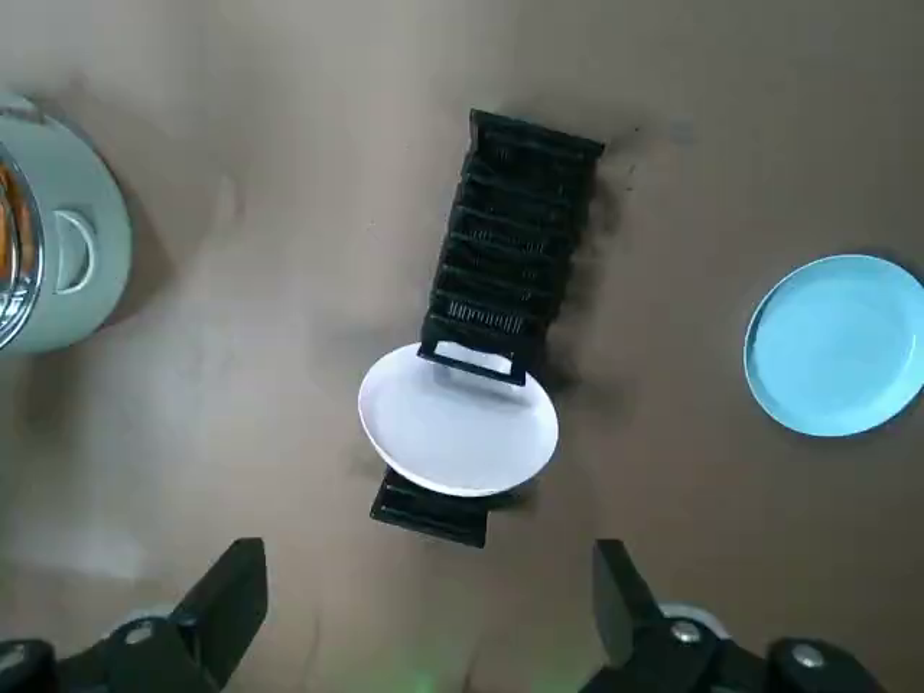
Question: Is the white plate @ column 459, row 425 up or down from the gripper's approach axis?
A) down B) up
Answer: A

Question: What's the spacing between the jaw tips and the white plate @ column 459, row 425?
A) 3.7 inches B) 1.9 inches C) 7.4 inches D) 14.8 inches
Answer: D

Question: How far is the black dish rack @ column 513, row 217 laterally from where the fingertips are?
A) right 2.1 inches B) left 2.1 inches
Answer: A

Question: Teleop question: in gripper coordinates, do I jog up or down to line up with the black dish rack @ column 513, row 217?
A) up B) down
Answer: A

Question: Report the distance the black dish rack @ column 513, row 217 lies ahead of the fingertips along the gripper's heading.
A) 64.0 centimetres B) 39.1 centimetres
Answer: B

